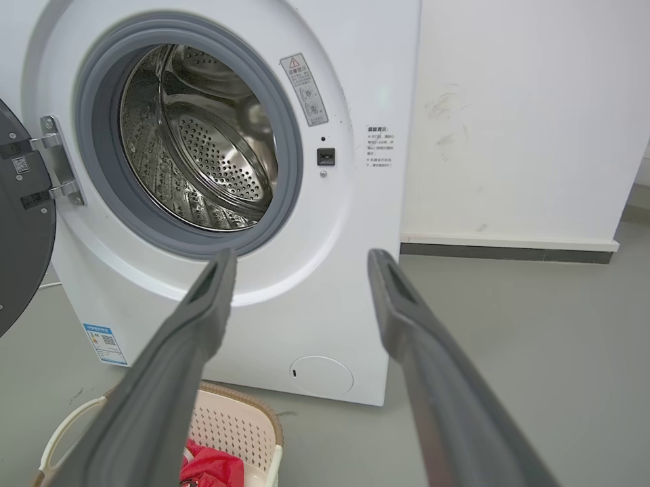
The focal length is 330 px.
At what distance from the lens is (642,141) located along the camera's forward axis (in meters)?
0.89

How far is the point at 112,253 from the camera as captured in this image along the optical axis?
555mm

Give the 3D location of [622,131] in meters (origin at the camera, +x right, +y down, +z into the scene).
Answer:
(0.757, -0.286, 0.885)

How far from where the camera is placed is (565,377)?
713mm

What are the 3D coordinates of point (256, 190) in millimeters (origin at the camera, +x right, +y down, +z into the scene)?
(-182, -142, 871)

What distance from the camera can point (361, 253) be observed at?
18.23 inches

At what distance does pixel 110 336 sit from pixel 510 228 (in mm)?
1092

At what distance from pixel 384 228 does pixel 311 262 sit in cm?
12.0

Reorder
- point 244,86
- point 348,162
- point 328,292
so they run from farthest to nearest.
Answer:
1. point 244,86
2. point 328,292
3. point 348,162

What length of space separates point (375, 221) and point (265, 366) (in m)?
0.36

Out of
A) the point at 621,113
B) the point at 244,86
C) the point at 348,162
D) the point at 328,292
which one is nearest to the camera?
the point at 348,162

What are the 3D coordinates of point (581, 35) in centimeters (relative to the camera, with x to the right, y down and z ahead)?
(59.7, -48.5, 79.5)

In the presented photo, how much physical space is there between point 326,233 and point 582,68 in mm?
819

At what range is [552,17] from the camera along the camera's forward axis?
2.578 ft

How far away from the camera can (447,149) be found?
0.96 meters

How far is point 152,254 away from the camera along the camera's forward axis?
54.5 centimetres

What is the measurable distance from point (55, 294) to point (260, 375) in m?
0.81

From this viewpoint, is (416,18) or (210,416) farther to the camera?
(210,416)

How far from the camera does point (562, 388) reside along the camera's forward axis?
69.1 cm

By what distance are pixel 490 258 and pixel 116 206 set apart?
1.05 metres

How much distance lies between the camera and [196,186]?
83.2cm

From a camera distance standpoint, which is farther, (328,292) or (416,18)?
(328,292)

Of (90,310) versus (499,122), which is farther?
(499,122)
